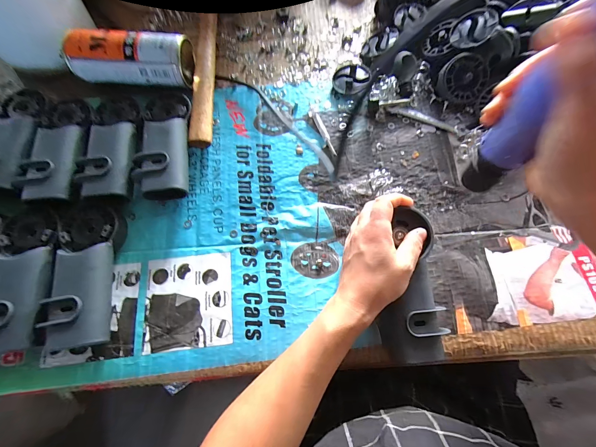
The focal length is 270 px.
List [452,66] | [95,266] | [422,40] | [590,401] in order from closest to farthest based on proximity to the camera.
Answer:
[95,266] → [452,66] → [422,40] → [590,401]

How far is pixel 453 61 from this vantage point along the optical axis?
1.276 feet

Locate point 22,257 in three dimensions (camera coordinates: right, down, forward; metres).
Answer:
(-0.308, 0.038, 0.306)

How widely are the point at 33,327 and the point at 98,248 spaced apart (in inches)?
3.81

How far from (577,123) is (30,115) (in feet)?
1.895

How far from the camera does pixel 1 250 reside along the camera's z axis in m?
0.314

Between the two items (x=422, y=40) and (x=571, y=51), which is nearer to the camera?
(x=571, y=51)

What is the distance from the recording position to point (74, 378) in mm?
301

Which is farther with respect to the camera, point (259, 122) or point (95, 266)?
point (259, 122)

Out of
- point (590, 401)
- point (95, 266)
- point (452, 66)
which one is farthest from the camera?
point (590, 401)

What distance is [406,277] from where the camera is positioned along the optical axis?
0.872 ft

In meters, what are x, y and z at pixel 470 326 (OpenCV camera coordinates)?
(0.199, 0.119, 0.315)

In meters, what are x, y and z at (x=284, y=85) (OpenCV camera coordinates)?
(-0.022, -0.215, 0.427)

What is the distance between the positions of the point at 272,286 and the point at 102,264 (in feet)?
0.630

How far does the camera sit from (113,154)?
341mm

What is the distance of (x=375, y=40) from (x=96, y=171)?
0.450 m

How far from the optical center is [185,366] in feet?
0.971

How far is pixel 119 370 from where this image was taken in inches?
11.64

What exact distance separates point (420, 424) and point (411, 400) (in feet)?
0.484

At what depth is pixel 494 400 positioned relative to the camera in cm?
37.1

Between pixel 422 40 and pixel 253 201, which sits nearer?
pixel 253 201

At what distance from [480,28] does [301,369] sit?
0.498 metres

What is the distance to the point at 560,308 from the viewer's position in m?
0.322
